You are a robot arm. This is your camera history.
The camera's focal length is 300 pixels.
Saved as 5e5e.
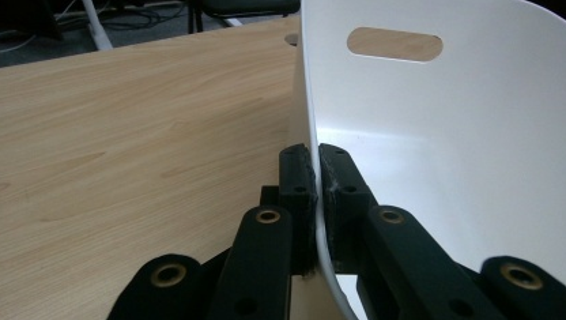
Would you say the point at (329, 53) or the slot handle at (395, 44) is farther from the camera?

slot handle at (395, 44)

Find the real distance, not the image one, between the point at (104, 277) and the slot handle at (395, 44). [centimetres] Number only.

51.5

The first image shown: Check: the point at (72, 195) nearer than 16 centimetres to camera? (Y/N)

N

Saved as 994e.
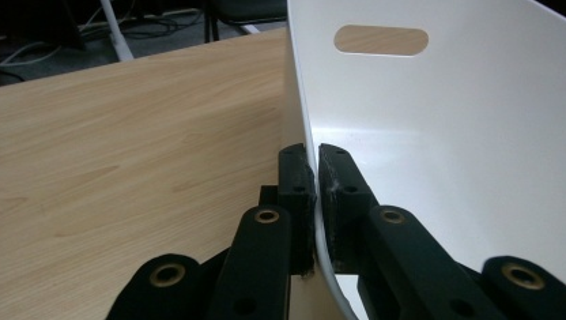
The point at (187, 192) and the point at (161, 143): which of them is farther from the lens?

point at (161, 143)

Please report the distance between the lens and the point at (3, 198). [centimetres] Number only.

24.5

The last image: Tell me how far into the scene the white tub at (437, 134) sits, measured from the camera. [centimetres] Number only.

29.3

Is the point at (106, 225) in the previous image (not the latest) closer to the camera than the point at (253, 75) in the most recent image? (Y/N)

Y

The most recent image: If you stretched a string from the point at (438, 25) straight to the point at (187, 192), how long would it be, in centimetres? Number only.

26.4

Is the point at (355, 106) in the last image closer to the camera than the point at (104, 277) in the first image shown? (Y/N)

N

